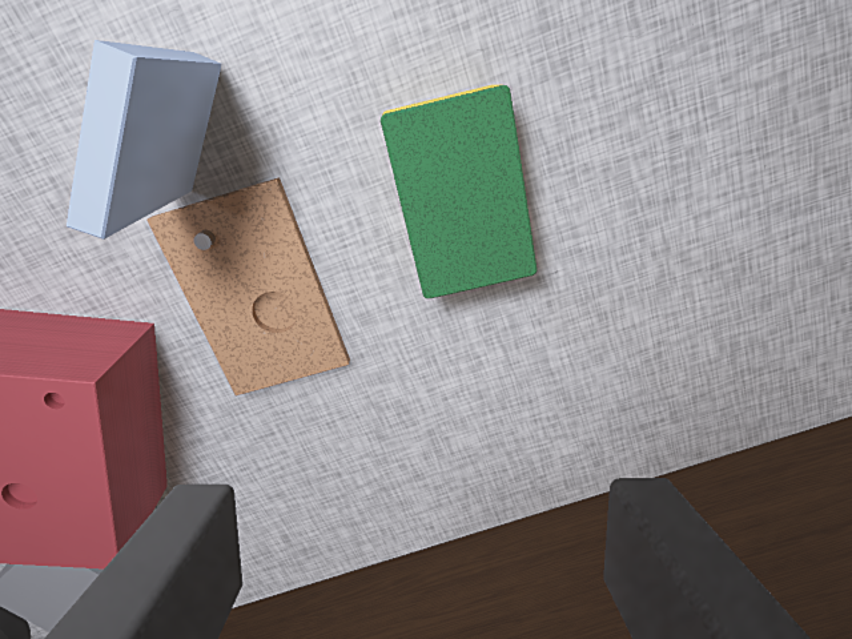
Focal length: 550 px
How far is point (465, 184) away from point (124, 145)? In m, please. Approx. 0.14 m.
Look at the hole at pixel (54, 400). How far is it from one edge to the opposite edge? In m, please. Approx. 0.01 m.
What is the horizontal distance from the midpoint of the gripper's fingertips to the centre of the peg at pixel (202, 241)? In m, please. Approx. 0.10 m.
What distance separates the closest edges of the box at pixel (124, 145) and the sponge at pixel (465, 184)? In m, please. Approx. 0.08 m.
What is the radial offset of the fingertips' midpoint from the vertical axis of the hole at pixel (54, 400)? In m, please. Approx. 0.17 m.
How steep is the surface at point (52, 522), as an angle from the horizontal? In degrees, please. Approx. 0°.
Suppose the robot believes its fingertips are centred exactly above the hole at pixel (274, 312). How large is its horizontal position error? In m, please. Approx. 0.08 m.
